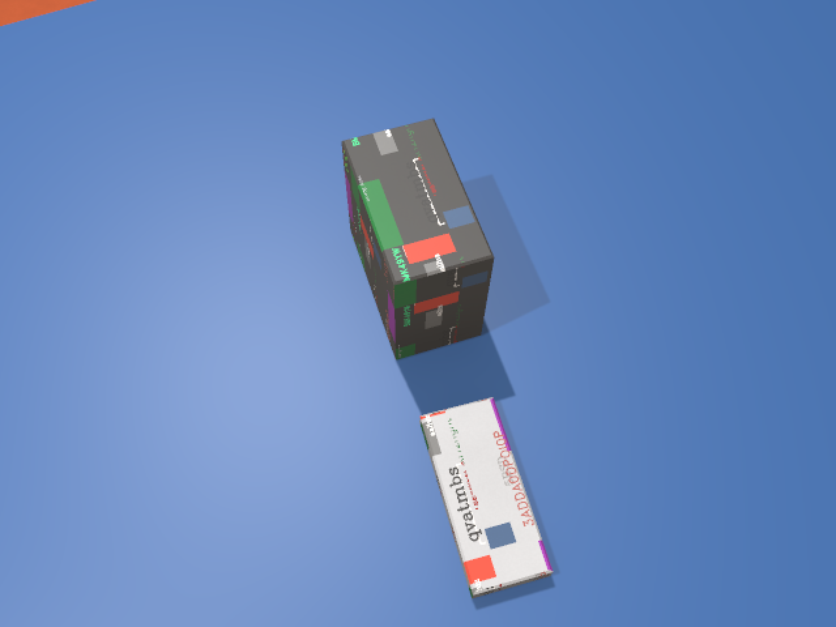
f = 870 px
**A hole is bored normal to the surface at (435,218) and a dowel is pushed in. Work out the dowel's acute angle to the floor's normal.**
Roughly 0°.

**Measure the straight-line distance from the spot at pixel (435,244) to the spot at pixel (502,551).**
Roughly 10.3 cm.

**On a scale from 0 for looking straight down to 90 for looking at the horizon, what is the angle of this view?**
Roughly 28°.

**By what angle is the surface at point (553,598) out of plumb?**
Roughly 90°.

